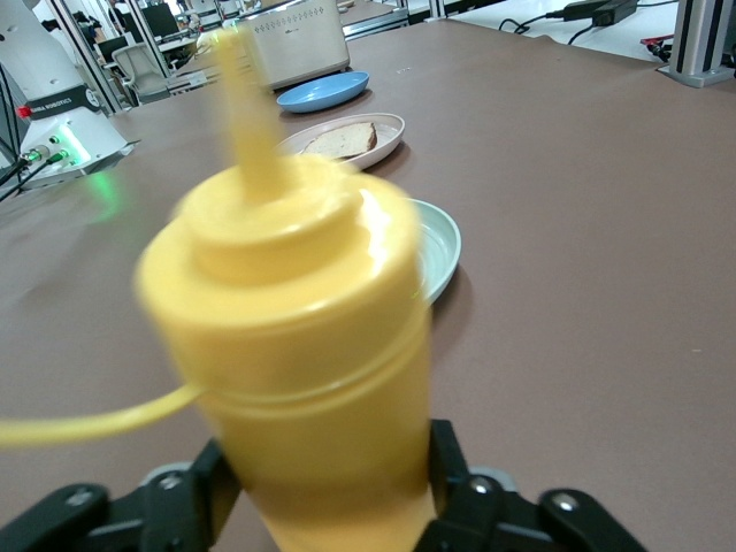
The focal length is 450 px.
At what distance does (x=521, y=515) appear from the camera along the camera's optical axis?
107mm

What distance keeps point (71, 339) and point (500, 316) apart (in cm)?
37.5

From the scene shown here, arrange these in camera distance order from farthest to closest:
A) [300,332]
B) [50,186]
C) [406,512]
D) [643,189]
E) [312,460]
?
[50,186] → [643,189] → [406,512] → [312,460] → [300,332]

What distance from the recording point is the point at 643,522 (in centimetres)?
17.9

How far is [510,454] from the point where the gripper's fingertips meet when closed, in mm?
98

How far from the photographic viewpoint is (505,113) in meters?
0.605

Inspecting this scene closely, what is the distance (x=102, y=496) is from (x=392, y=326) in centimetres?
8.3

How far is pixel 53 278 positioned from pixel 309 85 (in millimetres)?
675

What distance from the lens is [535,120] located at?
1.837 ft

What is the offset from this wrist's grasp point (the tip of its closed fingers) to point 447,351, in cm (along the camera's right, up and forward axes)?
(6.0, 1.3, 11.8)

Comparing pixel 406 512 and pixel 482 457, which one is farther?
pixel 482 457

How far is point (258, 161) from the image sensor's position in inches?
3.39

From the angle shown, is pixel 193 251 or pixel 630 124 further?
pixel 630 124

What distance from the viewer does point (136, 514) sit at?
0.105m

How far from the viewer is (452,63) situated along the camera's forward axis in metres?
0.919

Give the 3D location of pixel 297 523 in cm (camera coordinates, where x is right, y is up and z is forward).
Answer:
(-2.1, -7.0, 12.6)

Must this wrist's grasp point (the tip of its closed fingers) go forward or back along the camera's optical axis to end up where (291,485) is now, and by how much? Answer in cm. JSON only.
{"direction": "back", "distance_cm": 5.2}

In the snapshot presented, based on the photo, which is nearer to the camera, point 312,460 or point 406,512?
point 312,460

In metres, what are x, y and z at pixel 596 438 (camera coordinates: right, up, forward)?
(0.108, -0.077, 0.212)

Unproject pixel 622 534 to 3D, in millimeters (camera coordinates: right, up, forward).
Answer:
(54, -55, 94)

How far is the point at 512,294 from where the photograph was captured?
309 mm

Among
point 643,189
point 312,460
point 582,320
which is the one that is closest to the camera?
point 312,460

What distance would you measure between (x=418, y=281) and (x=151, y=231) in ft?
1.836

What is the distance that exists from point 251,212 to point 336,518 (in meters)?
0.087

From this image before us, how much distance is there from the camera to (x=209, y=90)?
1.435m

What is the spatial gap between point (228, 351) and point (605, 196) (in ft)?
1.264

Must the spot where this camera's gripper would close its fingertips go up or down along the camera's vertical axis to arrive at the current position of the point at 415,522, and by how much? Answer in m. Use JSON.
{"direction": "down", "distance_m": 0.019}
